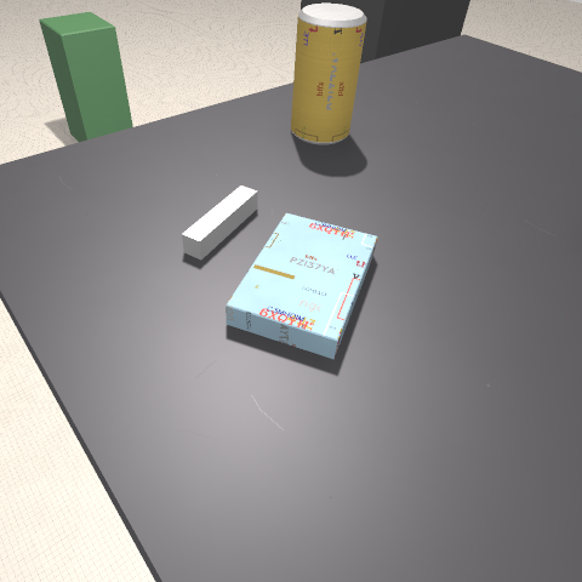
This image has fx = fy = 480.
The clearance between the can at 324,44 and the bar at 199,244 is 5.2 inches.
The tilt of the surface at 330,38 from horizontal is 90 degrees.
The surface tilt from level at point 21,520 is 0 degrees.
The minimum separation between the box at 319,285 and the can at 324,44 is 6.2 inches.
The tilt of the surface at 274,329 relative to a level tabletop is 90 degrees.
